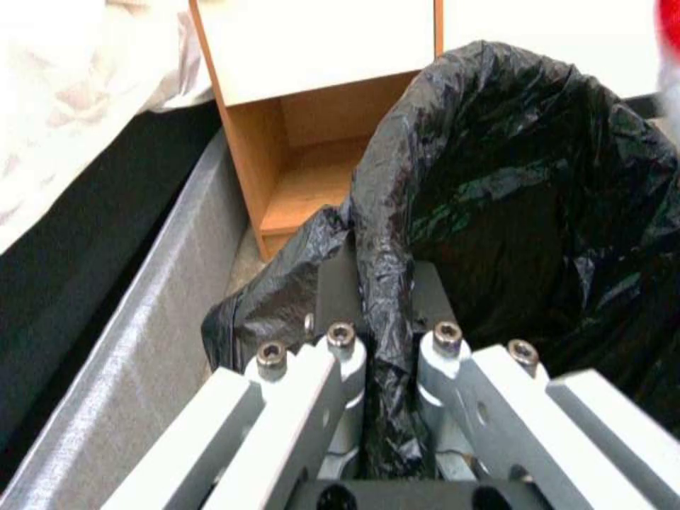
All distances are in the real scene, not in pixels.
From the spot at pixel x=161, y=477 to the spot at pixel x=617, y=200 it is 0.22 meters.
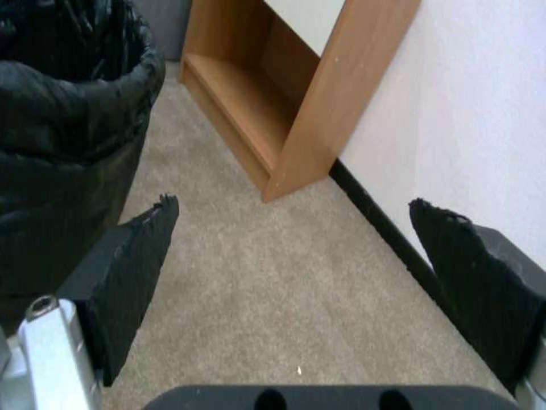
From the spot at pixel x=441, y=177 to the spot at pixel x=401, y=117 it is 0.15 meters.
